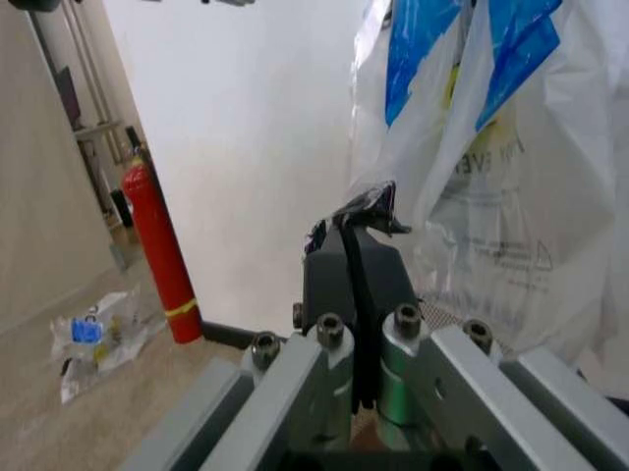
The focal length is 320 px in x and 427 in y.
### Tell me the distance from the camera to point <91, 331>. Measure in centimetres.
The depth of point <91, 331> is 105.6 centimeters.

### Point <359, 151> or point <51, 207>, which one's closer?
Between point <359, 151> and point <51, 207>, the nearer to the camera turns out to be point <359, 151>.

### Point <115, 330> vs point <218, 99>: is the first one nearer the camera? Answer yes or no.
No.

### Depth check: which is nearer the camera, point <191, 169> or point <174, 28>?
From the camera's viewpoint, the closer of point <191, 169> and point <174, 28> is point <174, 28>.

